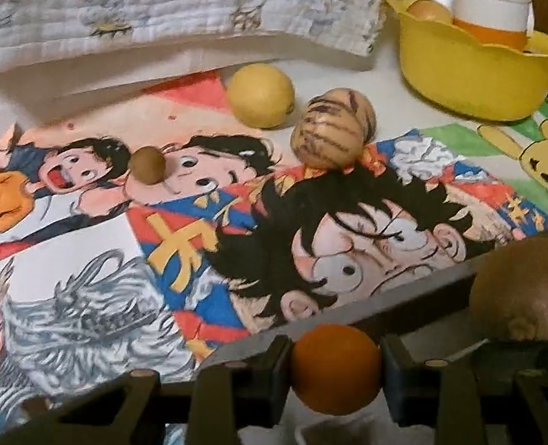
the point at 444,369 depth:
96 millimeters.
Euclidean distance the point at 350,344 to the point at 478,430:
69 millimeters.
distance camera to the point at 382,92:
445 millimeters.
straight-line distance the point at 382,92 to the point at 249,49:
153 millimeters.
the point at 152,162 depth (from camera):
292 millimeters.
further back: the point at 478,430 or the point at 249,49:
The point at 249,49.
